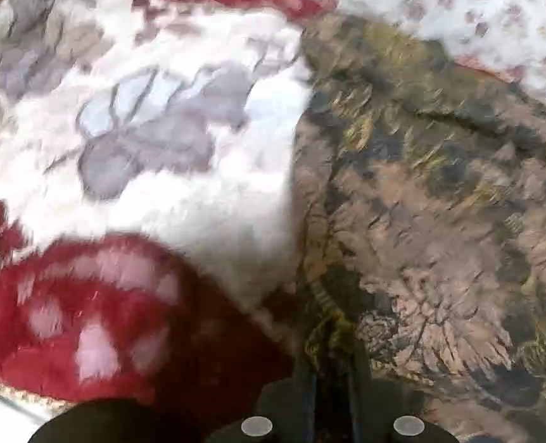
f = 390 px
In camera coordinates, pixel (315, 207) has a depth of 21.6 centimeters.
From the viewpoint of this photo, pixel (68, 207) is 20.2 centimeters away.
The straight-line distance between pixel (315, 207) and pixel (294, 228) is 1.6 centimeters.
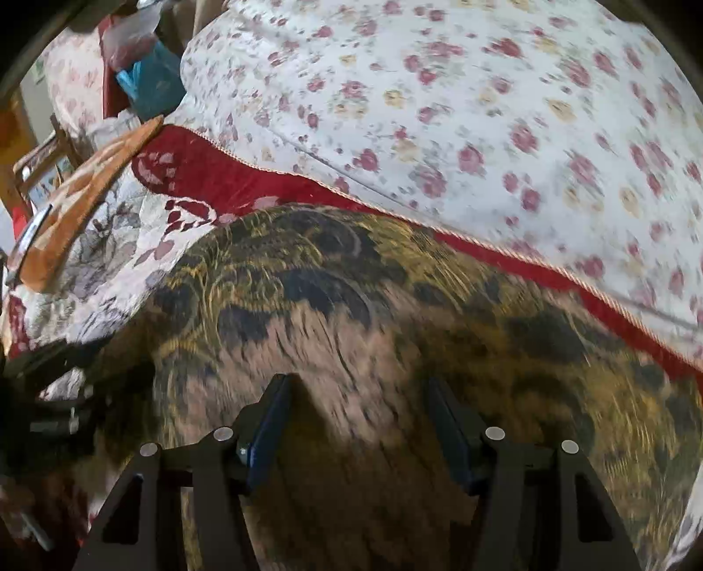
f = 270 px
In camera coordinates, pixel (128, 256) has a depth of 27.3 centimeters.
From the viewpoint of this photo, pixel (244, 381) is 12.1 centimeters away.
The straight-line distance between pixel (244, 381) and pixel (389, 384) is 6.9 centimeters.
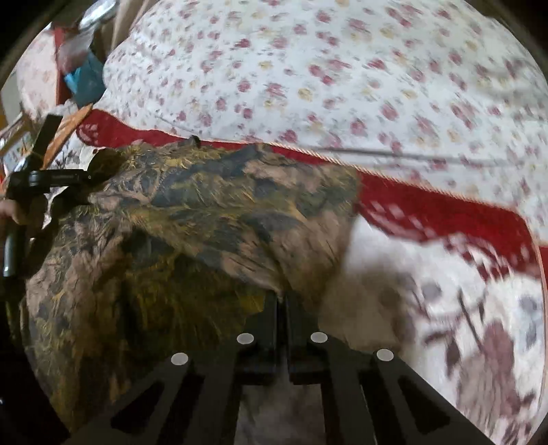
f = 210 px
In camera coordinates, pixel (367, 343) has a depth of 13.4 centimeters.
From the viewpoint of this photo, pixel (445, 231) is 21.4 centimeters away.
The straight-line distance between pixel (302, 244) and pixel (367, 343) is 9.4 centimeters.
